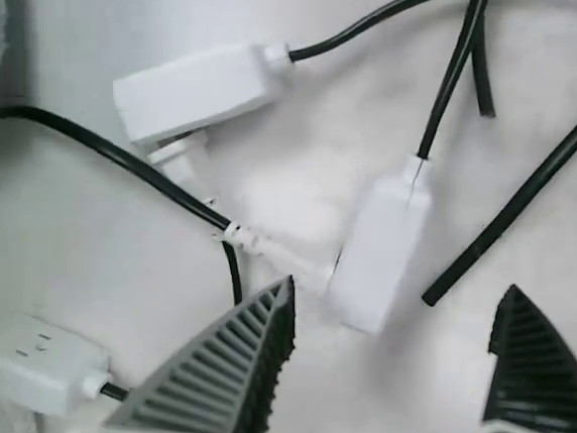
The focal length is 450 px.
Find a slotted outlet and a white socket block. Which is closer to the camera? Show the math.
Slotted outlet: at (45, 356), depth ≈ 18.1 cm
White socket block: at (377, 249), depth ≈ 13.8 cm
Comparison: 13.8 < 18.1
Closer: white socket block
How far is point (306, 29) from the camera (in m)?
0.129
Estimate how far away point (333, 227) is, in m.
0.145
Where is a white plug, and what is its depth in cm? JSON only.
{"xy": [271, 247], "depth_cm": 15.0}
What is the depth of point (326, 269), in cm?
15.1
